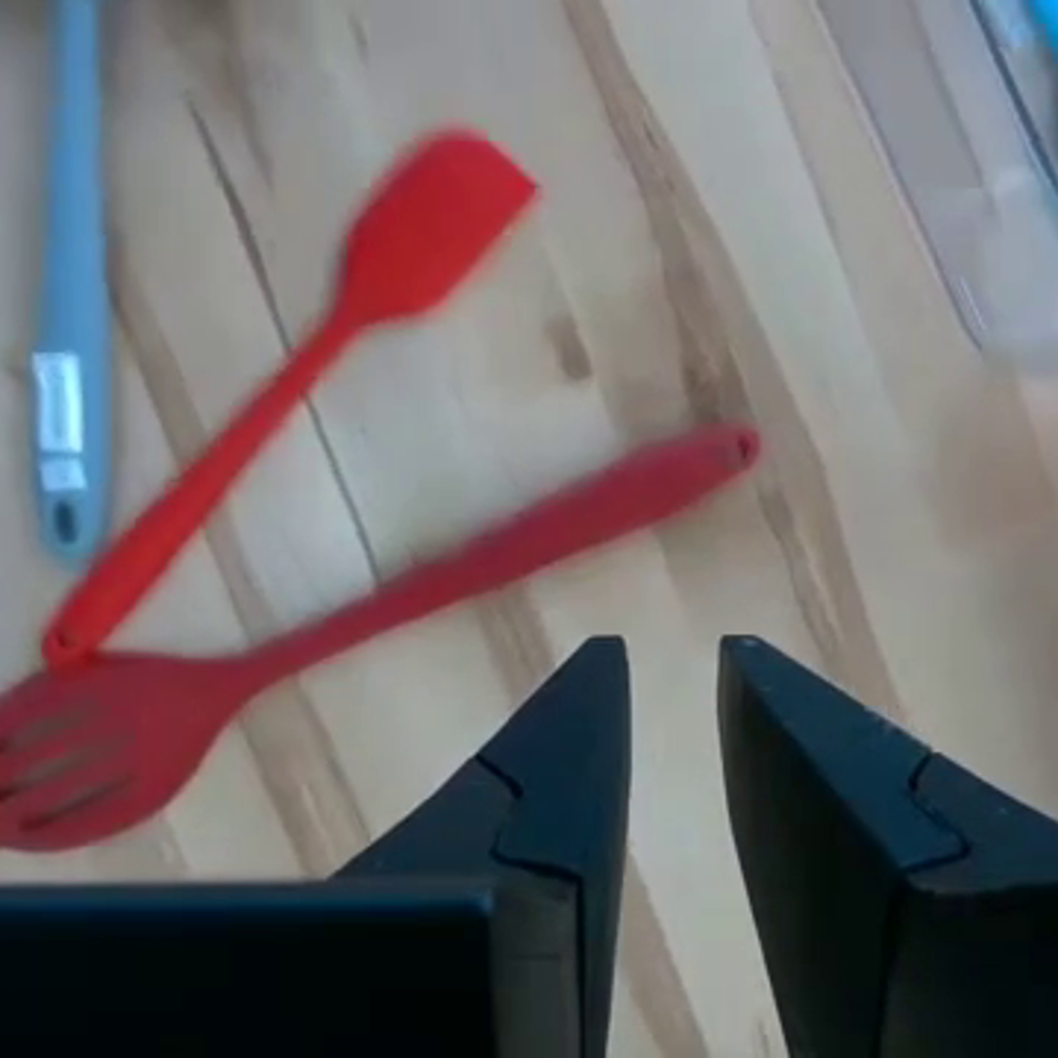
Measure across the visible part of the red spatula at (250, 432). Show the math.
Physical span ≈ 20.8 cm
Endpoints: (51, 665), (494, 147)
Apparent span = √((494 - 51)² + (665 - 147)²) = 682 px
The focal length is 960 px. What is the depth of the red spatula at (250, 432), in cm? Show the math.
Distance = focal length × physical span / apparent span = 960 × 20.8 / 682 = 29.3 cm
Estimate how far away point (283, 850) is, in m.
0.300
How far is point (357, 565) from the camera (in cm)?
30.0
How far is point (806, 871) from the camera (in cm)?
7.9
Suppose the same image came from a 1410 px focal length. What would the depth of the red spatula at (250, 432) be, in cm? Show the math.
Distance = focal length × physical span / apparent span = 1410 × 20.8 / 682 = 43.0 cm
